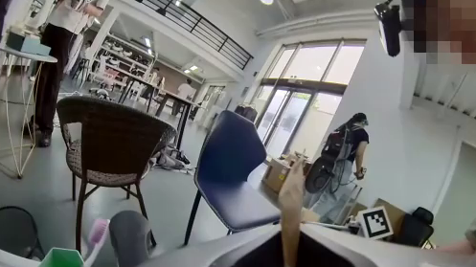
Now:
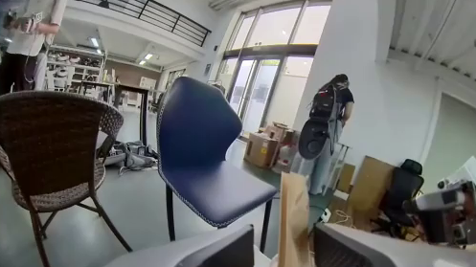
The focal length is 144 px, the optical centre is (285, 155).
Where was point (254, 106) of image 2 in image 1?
[280, 133]
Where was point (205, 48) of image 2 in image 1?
[245, 72]
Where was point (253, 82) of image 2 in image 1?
[283, 111]
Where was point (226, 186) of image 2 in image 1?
[244, 202]
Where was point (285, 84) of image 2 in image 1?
[312, 118]
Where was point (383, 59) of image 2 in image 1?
[407, 106]
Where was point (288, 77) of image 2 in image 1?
[316, 112]
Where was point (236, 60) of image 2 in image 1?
[271, 88]
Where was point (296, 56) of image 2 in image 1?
[326, 94]
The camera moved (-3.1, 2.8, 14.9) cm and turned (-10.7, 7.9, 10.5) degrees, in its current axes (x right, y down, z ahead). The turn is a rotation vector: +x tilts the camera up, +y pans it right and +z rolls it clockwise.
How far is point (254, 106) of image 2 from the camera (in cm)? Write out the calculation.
Same point in image 1: (280, 133)
Lens distortion: small
Without the rotation = (280, 133) rotated by (10.7, -7.9, -10.5) degrees = (252, 107)
Parallax in x = 252 − 254 = -2 px, too small to triangulate
Estimated depth ≈ 366.6 cm
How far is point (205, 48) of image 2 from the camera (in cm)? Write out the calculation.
Same point in image 1: (245, 72)
Lens distortion: too large to triangulate
Estimated depth ≈ 430.3 cm
